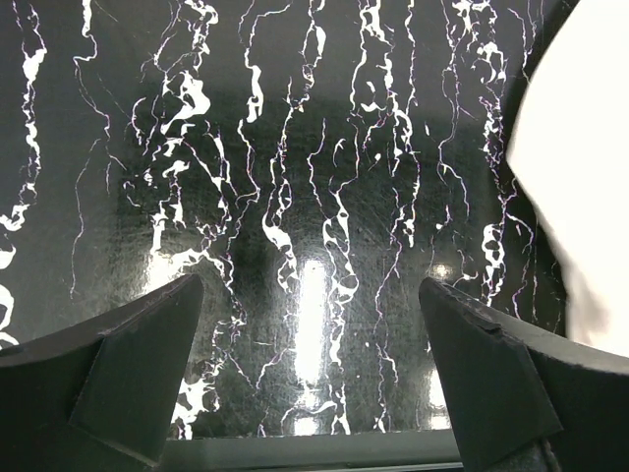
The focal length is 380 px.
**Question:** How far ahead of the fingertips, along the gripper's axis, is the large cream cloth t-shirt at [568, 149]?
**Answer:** 23.8 cm.

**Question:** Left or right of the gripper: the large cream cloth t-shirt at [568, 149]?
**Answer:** Right.

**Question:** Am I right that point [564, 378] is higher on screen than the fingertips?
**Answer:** No.

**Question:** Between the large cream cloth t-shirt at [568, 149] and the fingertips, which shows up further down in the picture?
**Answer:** The fingertips.

